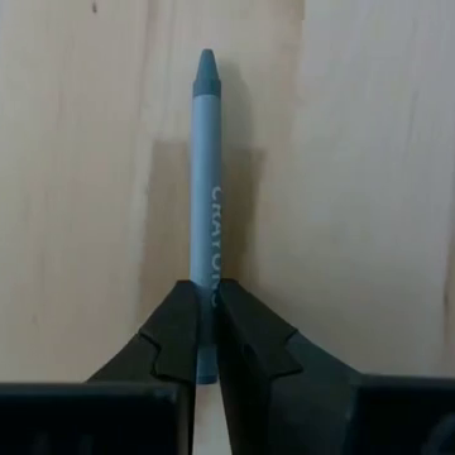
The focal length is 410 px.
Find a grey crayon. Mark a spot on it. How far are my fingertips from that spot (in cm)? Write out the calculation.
Where the fingertips would meet: pixel (209, 303), depth ≈ 11.0 cm
Grey crayon: pixel (206, 127), depth ≈ 10.5 cm
Forward = object depth - fingertip depth = 10.5 - 11.0 = -0.5 cm
Right of the fingertips ≈ -0.1 cm
Down from the fingertips ≈ -4.6 cm
Total distance = √(forward² + right² + down²) = √((-0.5)² + (-0.1)² + (-4.6)²) = 4.6 cm
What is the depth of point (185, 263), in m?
0.12
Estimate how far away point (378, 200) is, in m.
0.11
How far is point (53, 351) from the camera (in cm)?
11.9
